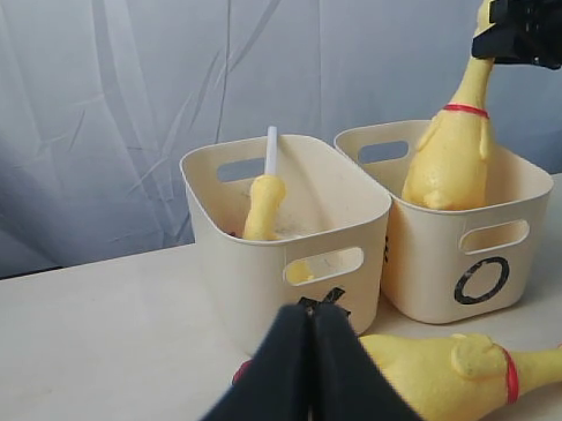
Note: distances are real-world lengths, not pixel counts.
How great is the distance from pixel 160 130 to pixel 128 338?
0.331 metres

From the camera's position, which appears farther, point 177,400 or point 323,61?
point 323,61

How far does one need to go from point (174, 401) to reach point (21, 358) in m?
0.170

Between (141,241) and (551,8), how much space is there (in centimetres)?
65.6

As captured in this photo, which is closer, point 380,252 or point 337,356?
point 337,356

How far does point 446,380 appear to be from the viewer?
1.500 ft

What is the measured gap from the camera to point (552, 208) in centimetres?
82.4

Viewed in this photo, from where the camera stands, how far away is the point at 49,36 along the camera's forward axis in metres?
0.724

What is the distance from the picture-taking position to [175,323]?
0.611m

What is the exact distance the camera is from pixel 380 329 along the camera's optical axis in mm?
599

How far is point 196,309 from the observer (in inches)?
24.85

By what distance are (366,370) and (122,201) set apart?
0.813m

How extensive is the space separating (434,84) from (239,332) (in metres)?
0.570

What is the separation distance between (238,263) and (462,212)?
0.211 m

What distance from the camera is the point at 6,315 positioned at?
63.3 centimetres

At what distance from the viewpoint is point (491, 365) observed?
47.3 cm

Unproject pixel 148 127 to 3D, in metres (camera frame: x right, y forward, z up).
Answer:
(-0.187, 0.809, 0.118)

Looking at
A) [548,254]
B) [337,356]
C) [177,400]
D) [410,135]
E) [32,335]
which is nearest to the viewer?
[337,356]

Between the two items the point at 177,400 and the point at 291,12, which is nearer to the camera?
the point at 177,400

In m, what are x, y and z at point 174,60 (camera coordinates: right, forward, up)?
(-0.143, 0.772, 0.203)

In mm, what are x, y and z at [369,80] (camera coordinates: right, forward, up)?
(139, 881, 205)

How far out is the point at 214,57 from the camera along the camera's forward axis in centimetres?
78.6

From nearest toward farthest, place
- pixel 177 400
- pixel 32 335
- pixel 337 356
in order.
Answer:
pixel 337 356 < pixel 177 400 < pixel 32 335
